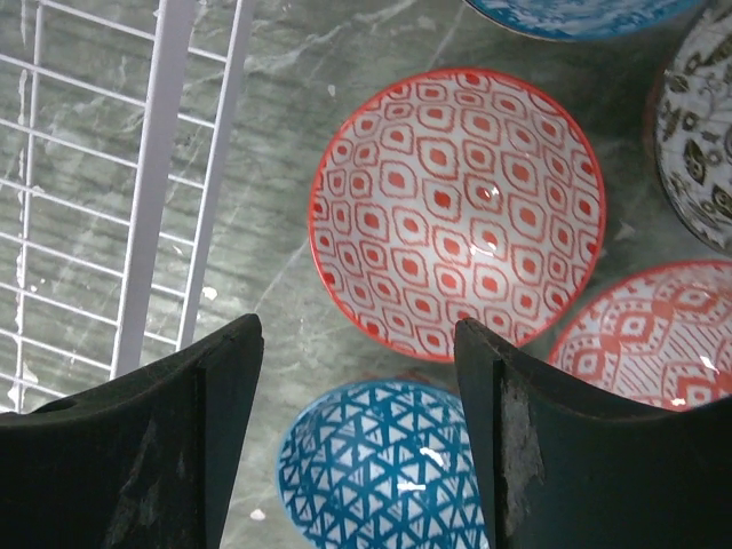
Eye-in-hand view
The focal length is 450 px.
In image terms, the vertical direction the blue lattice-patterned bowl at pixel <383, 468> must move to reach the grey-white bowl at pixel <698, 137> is up.
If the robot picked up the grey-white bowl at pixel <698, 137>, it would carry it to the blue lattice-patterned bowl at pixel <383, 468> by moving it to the left in the frame.
